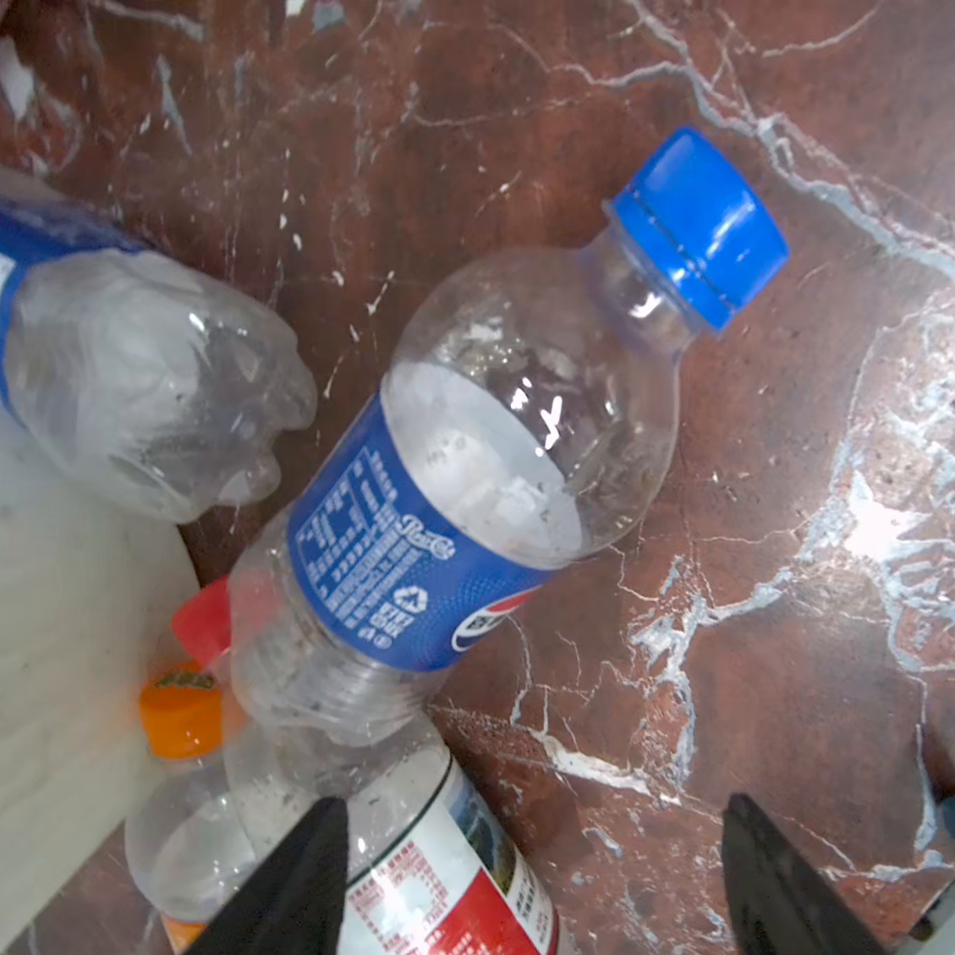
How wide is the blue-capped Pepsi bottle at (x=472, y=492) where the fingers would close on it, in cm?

I'd say 6.0 cm.

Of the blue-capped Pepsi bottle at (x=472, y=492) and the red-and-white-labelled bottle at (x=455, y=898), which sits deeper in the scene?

The red-and-white-labelled bottle lies farther out.

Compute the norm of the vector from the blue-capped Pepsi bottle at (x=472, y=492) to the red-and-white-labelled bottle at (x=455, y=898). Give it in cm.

12.5 cm or so.

